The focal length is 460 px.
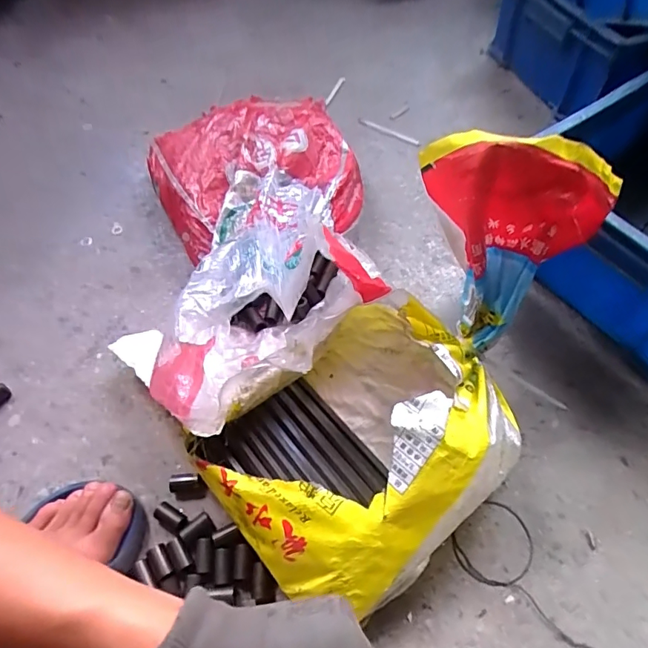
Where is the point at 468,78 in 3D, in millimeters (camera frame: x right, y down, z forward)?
(264, -449, 848)

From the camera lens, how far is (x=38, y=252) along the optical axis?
26.72 inches

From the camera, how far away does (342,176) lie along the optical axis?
58.5cm

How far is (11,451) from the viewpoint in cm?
51.6

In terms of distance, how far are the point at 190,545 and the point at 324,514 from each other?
15.6 centimetres

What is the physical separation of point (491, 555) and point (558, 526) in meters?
0.074

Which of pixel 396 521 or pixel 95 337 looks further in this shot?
pixel 95 337

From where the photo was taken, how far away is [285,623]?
0.254m

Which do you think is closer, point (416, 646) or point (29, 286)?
point (416, 646)

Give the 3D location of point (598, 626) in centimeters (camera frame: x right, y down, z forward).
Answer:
(23.9, 26.4, 40.4)

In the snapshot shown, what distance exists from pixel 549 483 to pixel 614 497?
0.200 ft

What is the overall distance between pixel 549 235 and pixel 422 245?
10.14 inches

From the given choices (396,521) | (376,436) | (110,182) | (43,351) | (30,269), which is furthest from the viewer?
(110,182)

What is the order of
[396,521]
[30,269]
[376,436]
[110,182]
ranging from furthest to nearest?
1. [110,182]
2. [30,269]
3. [376,436]
4. [396,521]

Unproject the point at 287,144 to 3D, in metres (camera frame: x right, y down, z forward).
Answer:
(-0.047, -0.231, 0.597)

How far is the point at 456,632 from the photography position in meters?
0.406

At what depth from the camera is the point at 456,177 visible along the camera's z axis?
0.372m

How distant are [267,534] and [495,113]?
0.765 meters

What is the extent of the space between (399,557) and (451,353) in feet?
0.564

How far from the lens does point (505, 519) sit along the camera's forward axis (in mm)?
452

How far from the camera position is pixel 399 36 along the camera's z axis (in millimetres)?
869

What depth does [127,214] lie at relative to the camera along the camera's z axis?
0.704m

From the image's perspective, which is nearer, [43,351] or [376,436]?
[376,436]
